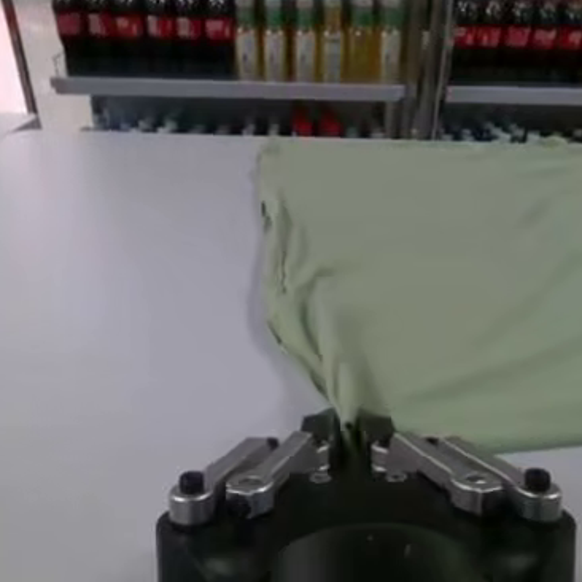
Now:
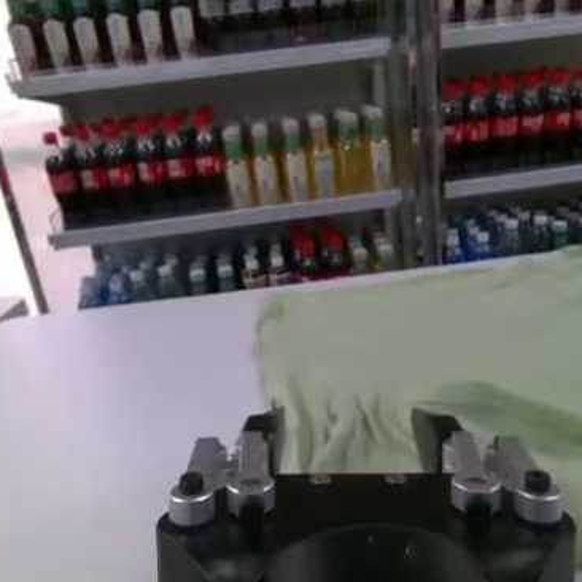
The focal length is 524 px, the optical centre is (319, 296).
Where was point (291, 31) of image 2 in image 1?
out of view
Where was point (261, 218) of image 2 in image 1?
[264, 93]
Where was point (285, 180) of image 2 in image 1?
[292, 57]
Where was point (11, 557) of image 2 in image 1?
[51, 276]
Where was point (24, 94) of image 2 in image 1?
out of view
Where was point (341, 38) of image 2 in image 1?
out of view
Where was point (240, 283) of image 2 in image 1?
hidden
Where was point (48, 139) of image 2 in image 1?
out of view
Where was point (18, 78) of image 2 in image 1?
out of view
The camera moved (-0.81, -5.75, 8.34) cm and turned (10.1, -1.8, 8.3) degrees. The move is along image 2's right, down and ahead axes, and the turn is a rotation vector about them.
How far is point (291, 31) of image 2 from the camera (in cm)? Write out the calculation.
In image 1: out of view, so can't triangulate
Depth by eye ≈ 120.0 cm
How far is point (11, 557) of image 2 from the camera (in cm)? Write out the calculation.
In image 1: (51, 276)
Lens distortion: small
Corrected for the turn = (51, 276) rotated by (-10.1, 1.8, -8.3) degrees = (74, 406)
Parallax in y = 406 - 557 = -151 px
Pixels from centre = 406 - 296 = 110 px
Depth = (focal length × move down - pixels from centre × move ahead) / parallax = (524 × (-5.75) - 110 × 8.34) / (-151) = (-3013 - 917.4) / (-151) = -3930.4 / (-151) = 26.0 cm
